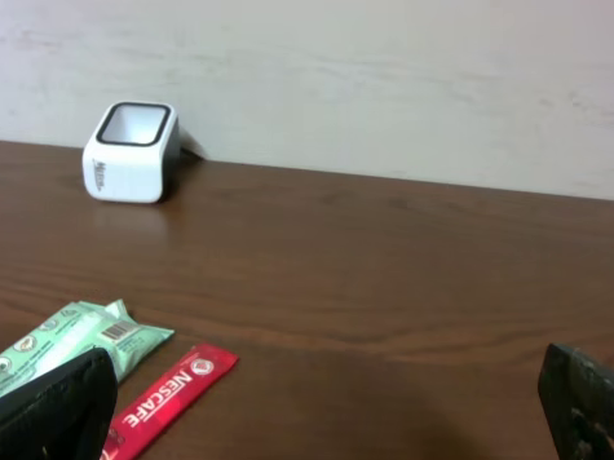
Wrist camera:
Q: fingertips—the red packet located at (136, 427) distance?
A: approximately 8 inches
